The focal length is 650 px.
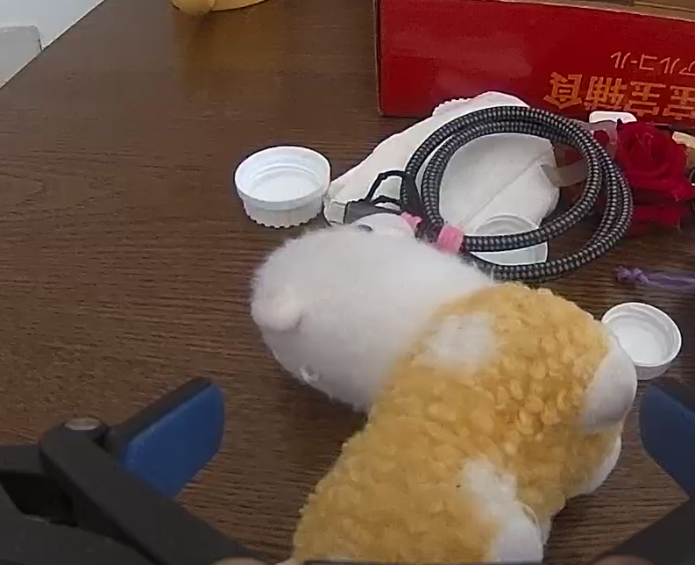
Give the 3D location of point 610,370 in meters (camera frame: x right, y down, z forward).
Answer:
(0.062, 0.022, 0.148)

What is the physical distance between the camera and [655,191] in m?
0.25

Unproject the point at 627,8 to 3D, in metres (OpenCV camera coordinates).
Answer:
(0.224, -0.222, 0.464)

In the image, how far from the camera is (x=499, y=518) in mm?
128

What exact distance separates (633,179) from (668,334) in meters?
0.07

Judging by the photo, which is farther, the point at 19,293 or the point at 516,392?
the point at 19,293

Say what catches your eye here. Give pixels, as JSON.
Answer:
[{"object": "coiled cable", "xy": [525, 190]}]

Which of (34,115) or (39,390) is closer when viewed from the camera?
(39,390)

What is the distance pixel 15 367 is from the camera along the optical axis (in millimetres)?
227

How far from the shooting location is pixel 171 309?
24.7 centimetres

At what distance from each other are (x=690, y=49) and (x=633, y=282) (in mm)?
134

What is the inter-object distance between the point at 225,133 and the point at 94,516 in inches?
11.16

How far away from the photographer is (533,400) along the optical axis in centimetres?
14.5

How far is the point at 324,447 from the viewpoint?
7.92 inches

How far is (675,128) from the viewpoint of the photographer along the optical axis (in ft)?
1.04

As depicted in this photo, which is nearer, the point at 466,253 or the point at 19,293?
the point at 466,253

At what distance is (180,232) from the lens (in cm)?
28.0

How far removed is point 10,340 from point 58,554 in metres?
0.20
